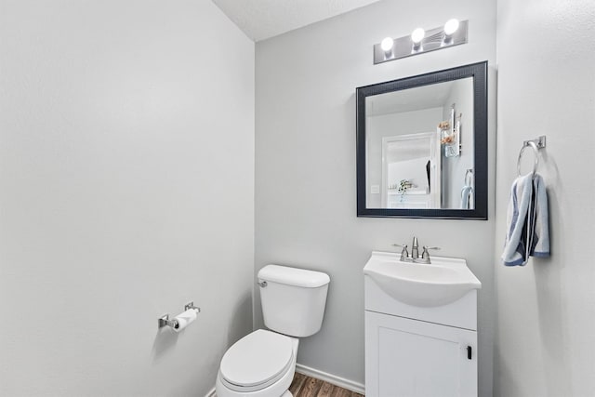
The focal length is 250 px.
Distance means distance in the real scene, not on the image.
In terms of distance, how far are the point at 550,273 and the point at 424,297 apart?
0.47 meters

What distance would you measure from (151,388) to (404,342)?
1.23m

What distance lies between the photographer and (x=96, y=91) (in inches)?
37.9

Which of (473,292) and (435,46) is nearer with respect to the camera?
(473,292)

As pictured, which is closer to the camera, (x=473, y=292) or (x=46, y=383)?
(x=46, y=383)

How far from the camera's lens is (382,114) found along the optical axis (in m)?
1.54

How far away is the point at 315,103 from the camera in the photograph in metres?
1.72

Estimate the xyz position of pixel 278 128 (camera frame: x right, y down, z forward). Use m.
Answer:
(-0.14, -0.51, 1.84)

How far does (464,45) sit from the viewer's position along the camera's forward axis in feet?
4.42

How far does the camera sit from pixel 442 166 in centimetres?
143

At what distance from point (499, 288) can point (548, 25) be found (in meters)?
1.13

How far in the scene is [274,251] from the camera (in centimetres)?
186

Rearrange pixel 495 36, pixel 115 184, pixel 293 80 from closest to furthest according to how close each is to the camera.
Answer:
pixel 115 184 < pixel 495 36 < pixel 293 80

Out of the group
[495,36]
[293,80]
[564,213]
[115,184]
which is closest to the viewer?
[564,213]

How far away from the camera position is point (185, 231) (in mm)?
1342

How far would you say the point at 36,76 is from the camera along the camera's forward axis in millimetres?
811

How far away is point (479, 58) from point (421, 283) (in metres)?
1.21

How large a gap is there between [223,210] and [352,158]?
90cm

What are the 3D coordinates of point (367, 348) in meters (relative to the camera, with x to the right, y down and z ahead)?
(0.37, 0.78, 1.30)

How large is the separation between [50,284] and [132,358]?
0.49 meters

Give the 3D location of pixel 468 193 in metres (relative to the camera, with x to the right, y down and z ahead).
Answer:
(0.92, -0.03, 1.35)

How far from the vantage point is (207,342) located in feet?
4.91

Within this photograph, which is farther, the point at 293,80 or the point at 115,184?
the point at 293,80
